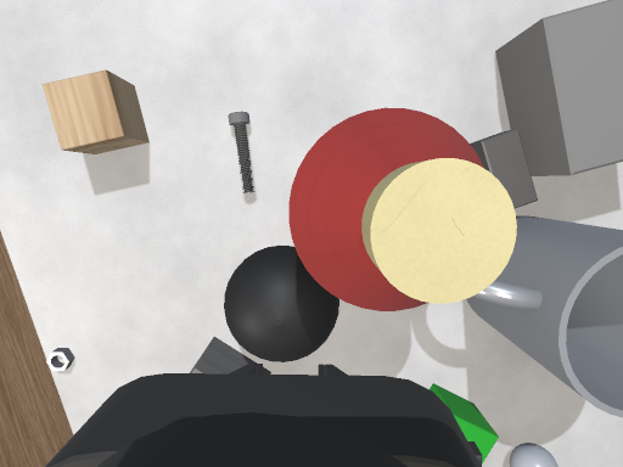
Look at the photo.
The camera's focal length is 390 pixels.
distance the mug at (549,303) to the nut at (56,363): 288 mm
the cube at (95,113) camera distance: 207 mm
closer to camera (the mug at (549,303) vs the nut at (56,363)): the mug
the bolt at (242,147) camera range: 235 mm
